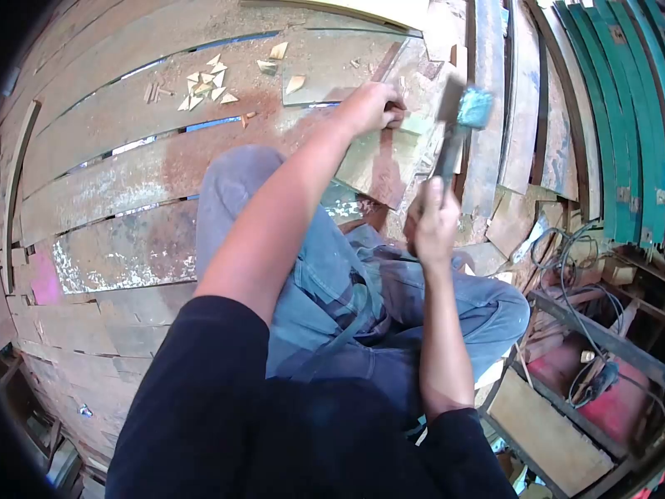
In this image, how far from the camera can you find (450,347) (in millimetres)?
302

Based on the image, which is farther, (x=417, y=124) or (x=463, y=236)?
(x=463, y=236)

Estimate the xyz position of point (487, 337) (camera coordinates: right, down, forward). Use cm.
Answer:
(27.5, 16.3, 37.8)

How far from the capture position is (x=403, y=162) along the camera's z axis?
44.2 centimetres

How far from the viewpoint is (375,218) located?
532 millimetres

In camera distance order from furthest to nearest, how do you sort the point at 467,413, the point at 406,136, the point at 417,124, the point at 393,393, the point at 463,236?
1. the point at 463,236
2. the point at 406,136
3. the point at 417,124
4. the point at 393,393
5. the point at 467,413

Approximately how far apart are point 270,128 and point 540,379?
1.094 meters

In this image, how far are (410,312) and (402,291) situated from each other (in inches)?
1.78

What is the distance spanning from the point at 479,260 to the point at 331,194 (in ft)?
1.418

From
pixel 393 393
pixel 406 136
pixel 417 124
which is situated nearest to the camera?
pixel 393 393

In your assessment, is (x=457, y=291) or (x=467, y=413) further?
(x=457, y=291)

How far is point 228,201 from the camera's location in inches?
10.22

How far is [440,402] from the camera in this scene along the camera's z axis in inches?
11.34

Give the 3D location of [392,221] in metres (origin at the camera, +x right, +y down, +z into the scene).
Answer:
(0.128, -0.061, 0.534)

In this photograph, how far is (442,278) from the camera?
0.312 m

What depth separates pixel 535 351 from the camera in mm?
682

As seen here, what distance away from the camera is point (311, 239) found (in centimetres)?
34.2

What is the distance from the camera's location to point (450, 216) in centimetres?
29.5

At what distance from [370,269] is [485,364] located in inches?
11.60

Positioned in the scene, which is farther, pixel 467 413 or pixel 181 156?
pixel 181 156

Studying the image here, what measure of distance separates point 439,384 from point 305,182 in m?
0.311

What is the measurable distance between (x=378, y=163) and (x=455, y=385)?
38.3 cm

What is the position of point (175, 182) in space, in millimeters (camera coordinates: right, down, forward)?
(-331, -136, 446)
